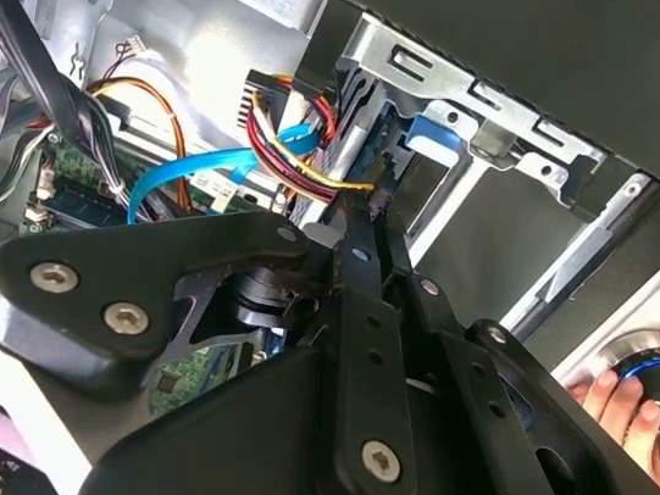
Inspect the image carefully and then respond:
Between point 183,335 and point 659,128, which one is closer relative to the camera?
point 183,335

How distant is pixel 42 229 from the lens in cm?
33.2

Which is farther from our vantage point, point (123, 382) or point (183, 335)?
point (183, 335)

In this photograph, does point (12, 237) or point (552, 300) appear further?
point (12, 237)

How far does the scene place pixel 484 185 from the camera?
27.9cm

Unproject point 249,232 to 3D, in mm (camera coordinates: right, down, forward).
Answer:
(-18, -3, 107)

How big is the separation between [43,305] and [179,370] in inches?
14.17

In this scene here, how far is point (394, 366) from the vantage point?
82mm

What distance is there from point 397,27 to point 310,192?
2.29 inches

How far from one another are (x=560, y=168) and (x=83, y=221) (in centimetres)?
26.3

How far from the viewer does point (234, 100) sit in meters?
0.299

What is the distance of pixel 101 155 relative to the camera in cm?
23.1

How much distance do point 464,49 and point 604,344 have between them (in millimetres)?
363

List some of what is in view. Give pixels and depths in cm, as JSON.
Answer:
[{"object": "black power connector", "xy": [377, 189], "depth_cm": 15.8}]

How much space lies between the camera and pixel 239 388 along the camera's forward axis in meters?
0.072

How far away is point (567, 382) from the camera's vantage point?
16.49 inches

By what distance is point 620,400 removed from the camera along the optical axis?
1.216 feet

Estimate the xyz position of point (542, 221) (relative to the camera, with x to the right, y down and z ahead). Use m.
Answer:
(0.089, -0.011, 0.202)
